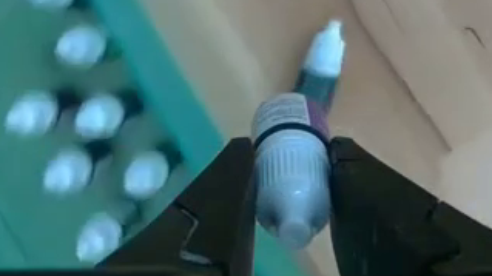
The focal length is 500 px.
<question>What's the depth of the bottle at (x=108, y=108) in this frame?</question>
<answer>Around 0.231 m.</answer>
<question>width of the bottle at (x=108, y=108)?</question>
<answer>The bottle at (x=108, y=108): about 0.020 m.</answer>
